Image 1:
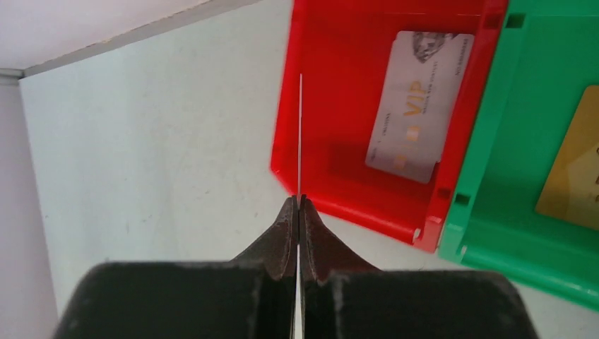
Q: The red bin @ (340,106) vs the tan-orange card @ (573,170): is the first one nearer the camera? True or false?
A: False
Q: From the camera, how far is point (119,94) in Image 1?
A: 44.1 cm
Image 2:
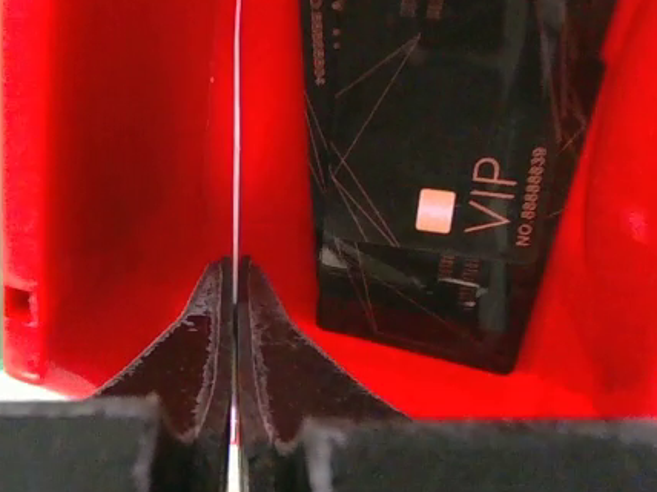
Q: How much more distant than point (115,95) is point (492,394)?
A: 4.4 cm
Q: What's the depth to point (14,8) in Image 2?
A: 10.3 cm
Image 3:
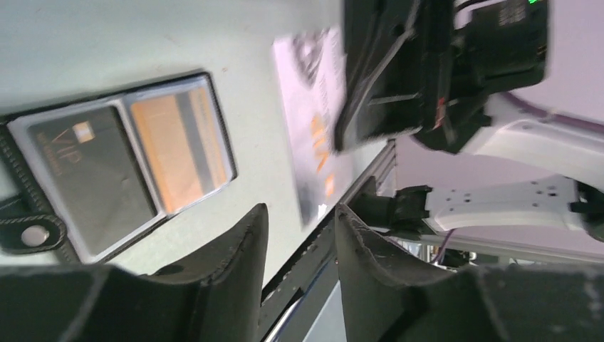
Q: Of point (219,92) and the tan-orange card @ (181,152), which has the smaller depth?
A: The tan-orange card @ (181,152)
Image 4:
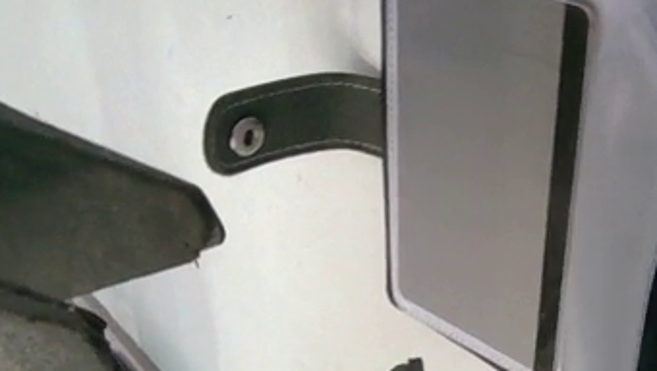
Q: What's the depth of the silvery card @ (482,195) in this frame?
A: 19.2 cm
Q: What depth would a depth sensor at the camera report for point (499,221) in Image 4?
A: 18.8 cm
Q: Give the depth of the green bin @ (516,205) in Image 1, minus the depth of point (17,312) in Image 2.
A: 8.9 cm
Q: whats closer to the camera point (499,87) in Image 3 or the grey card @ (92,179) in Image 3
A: The grey card @ (92,179) in Image 3
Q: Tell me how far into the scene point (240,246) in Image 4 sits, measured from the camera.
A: 33.3 cm
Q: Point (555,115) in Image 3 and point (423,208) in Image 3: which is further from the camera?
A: Point (423,208) in Image 3
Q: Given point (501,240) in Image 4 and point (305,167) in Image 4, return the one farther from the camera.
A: Point (305,167) in Image 4
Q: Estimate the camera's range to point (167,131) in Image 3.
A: 23.1 cm
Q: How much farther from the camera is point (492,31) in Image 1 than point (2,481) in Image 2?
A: 11.6 cm
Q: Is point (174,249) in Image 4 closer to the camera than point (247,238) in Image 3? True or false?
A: False
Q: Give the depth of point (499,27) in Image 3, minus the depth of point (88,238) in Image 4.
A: 4.7 cm
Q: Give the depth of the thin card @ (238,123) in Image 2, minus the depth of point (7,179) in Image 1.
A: -44.2 cm
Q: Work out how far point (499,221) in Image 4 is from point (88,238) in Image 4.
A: 8.5 cm
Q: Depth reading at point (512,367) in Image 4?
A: 19.9 cm
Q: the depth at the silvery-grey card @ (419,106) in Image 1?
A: 23.7 cm
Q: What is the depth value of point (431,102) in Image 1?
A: 23.2 cm
